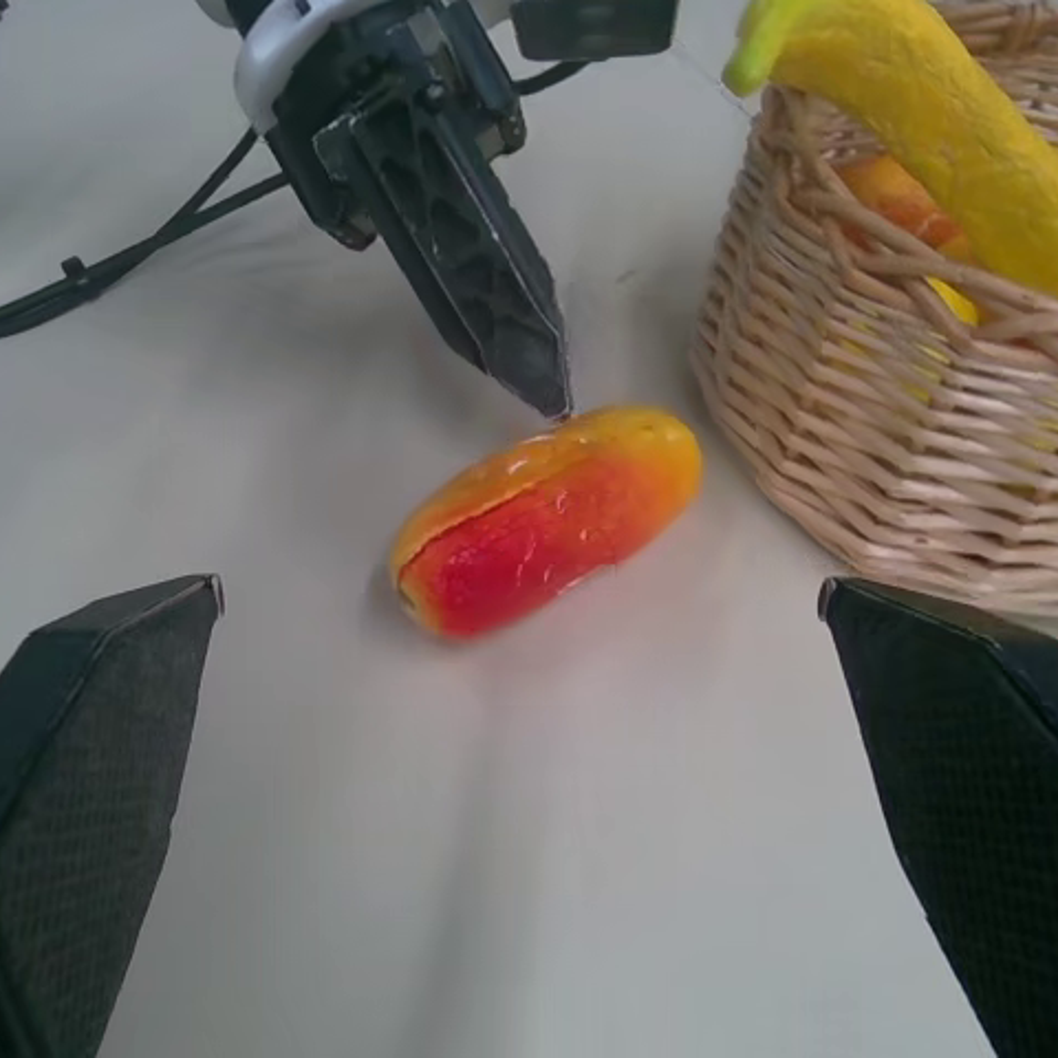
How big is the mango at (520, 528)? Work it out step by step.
Physical size ≈ 9.8 cm
Edge pixels: (401, 596), (691, 432)
Apparent size = √((691 − 401)² + (596 − 432)²) = 333 px
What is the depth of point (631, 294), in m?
0.35
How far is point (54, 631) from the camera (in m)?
0.07
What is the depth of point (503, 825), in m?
0.23
